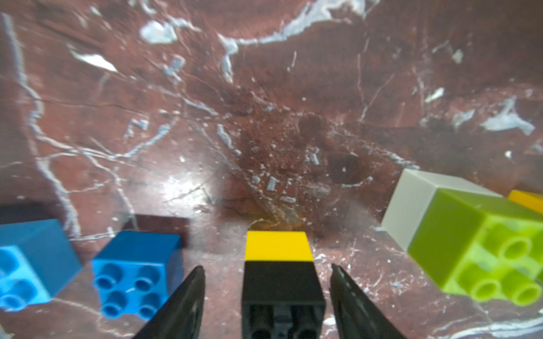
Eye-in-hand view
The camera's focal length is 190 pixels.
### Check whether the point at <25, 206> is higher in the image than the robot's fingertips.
Yes.

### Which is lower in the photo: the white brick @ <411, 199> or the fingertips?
The fingertips.

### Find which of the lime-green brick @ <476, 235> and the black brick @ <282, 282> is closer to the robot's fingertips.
The black brick.

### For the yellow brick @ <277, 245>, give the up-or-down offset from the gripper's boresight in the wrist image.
0.7 inches up.

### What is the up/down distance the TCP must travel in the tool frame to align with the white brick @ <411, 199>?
1.4 inches up.

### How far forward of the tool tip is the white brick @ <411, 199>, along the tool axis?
0.4 inches.

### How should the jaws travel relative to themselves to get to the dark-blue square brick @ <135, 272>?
2.4 inches left / 0.3 inches up / 0.2 inches back.

